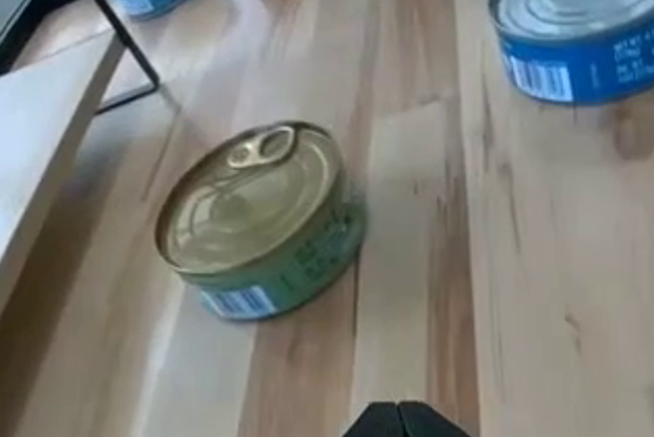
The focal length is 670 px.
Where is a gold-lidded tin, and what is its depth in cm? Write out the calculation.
Location: (255, 220)
Edges: (187, 281), (342, 164)
Size in the image = √((342 - 187)² + (281 - 164)²) = 194 px
Physical size ≈ 7.4 cm
Distance from the camera = focal length · physical size / size in the image = 670 · 7.4 / 194 = 25.6 cm
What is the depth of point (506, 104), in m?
0.291
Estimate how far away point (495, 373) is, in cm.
21.4
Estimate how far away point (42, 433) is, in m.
0.286
